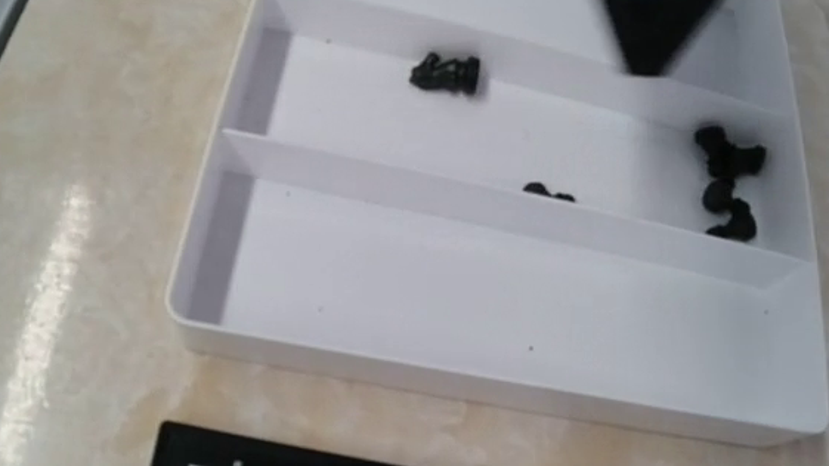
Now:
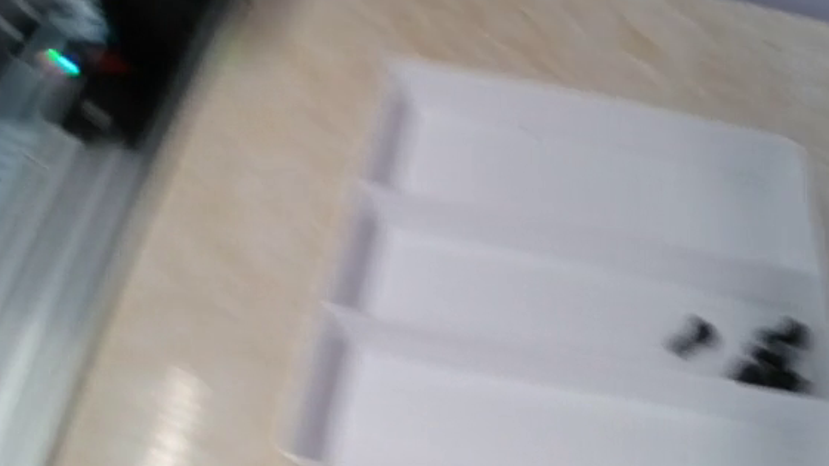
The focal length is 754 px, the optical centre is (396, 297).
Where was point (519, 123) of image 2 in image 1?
out of view
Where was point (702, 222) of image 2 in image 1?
hidden
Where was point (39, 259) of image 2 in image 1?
out of view
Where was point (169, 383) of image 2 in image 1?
[57, 181]
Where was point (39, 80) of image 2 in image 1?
out of view
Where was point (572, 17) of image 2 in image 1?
out of view
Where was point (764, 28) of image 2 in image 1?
out of view
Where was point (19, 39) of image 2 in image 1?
out of view
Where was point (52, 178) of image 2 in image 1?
out of view
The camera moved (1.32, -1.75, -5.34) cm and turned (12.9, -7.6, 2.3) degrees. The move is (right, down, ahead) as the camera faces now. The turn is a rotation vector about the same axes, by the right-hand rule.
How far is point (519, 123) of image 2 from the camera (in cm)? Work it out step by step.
Match in image 1: out of view, so can't triangulate
Depth by eye ≈ 47.8 cm
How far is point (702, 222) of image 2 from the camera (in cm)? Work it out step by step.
Match in image 1: hidden, so can't triangulate
Depth by eye ≈ 44.5 cm
